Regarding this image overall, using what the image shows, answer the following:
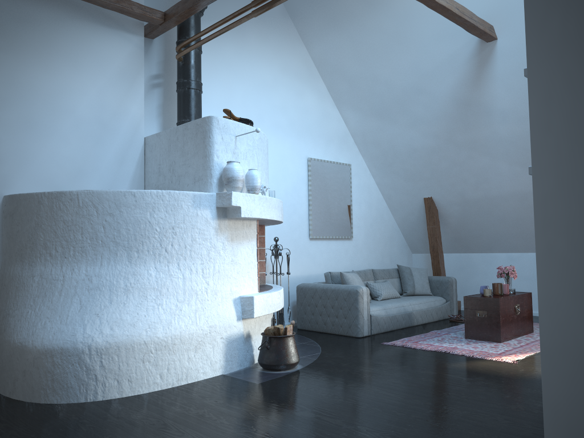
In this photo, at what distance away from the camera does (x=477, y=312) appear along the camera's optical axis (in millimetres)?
5762

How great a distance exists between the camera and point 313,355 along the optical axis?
5124 millimetres

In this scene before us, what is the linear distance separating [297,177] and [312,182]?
279mm

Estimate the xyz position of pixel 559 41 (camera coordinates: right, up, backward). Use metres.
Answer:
(0.49, 0.32, -0.92)

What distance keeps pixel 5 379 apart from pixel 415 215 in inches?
255

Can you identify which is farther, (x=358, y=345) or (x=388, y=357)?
(x=358, y=345)

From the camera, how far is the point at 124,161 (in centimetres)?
526

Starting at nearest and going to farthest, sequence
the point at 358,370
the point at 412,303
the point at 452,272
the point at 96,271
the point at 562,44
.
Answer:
the point at 562,44, the point at 96,271, the point at 358,370, the point at 412,303, the point at 452,272

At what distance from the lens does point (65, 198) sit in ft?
13.6

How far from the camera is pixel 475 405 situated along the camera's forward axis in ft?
11.2

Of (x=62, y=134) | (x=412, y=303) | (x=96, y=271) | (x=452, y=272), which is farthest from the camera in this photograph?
(x=452, y=272)

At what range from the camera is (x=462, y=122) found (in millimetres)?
6914

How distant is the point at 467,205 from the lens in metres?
7.80

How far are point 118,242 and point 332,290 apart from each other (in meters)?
3.01

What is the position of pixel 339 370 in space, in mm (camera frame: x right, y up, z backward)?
(420, -1336, -4461)

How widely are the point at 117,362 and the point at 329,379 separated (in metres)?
1.67

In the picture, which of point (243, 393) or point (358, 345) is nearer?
point (243, 393)

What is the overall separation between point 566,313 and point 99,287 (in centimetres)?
369

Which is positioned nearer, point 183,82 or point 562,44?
point 562,44

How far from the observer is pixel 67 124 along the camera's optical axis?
16.0 feet

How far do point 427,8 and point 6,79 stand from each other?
4702mm

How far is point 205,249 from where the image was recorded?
444cm

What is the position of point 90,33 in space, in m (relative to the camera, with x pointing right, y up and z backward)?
(-2.02, 1.86, -5.08)
